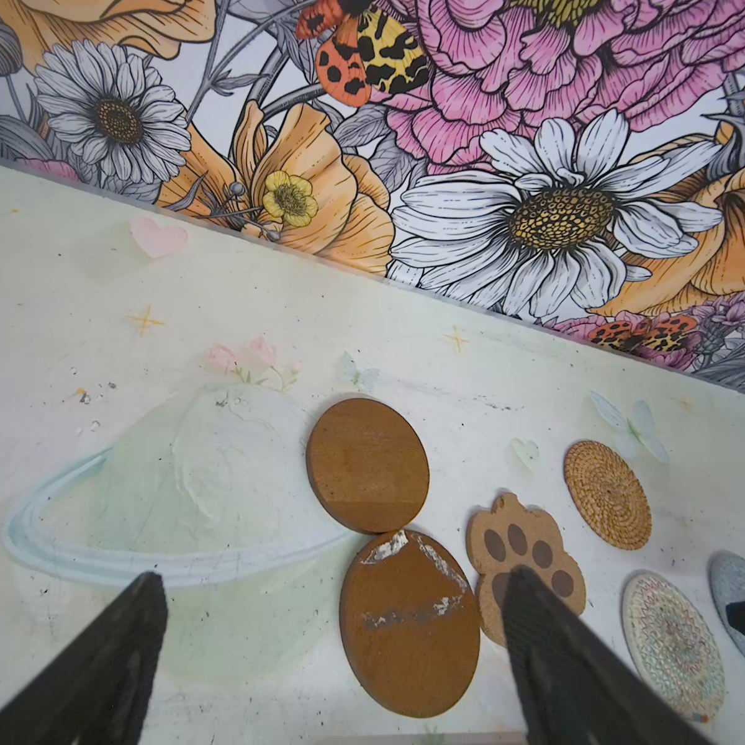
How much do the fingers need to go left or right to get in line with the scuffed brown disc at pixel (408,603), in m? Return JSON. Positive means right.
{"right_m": 0.054}

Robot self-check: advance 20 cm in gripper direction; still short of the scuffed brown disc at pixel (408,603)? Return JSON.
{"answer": false}

